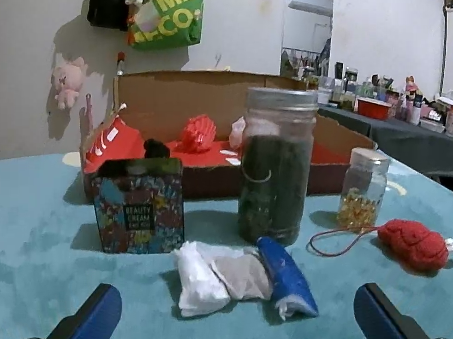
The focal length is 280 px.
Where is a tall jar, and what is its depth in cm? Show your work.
Location: (278, 166)
Edge pixels: (241, 163), (309, 170)
Size in pixels = sqrt((309 - 241)**2 + (170 - 163)**2) = 68 px
True size ~ 5.3 cm
Distance from the camera = focal length * true size / size in pixels = 280 * 5.3 / 68 = 21.8 cm
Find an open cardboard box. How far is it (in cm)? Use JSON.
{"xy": [218, 106], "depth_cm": 50.9}
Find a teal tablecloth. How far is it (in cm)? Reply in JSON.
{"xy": [6, 277], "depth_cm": 15.7}
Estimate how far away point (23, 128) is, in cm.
115.8
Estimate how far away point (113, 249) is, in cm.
20.6
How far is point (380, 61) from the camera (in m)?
1.42
